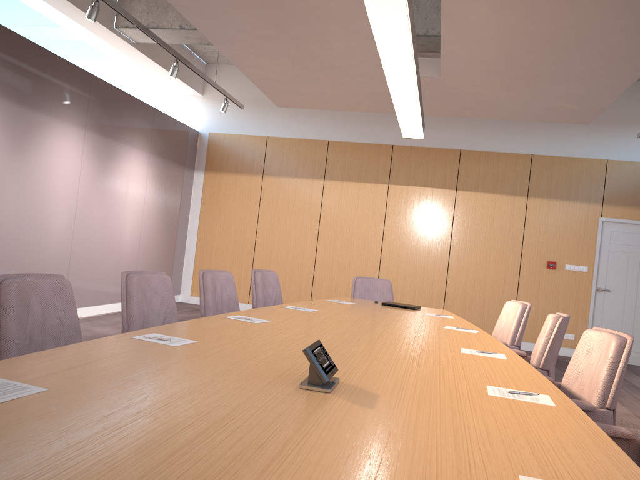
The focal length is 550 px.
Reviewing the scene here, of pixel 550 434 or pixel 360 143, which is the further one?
pixel 360 143

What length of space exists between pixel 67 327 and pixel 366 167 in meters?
7.02

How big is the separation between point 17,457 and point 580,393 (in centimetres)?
278

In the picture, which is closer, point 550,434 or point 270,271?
point 550,434

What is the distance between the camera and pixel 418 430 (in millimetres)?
1523

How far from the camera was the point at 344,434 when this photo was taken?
142cm

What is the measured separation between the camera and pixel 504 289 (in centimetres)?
866

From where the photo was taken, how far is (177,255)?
9.55 meters

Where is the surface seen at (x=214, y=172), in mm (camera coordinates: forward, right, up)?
(9747, -1852, 1182)

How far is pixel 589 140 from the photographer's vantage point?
8.48 metres

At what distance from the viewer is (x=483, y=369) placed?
2.55m

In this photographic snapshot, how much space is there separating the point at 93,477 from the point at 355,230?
8.24 metres

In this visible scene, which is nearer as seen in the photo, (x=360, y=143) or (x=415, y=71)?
(x=415, y=71)

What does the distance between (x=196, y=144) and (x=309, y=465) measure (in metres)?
9.13

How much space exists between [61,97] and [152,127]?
202cm

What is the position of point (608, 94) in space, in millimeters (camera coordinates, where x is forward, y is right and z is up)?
(5636, 2933, 1478)

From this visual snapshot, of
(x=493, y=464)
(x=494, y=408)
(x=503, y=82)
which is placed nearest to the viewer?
(x=493, y=464)

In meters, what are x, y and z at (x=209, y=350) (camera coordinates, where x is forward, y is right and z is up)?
(2.29, -0.46, -0.45)

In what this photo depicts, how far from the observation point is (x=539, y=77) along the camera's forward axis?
535cm

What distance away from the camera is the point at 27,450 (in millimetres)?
1111

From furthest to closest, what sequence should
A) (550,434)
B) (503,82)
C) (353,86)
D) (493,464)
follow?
(353,86) → (503,82) → (550,434) → (493,464)

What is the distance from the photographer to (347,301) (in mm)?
5204

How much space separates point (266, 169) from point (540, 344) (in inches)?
262
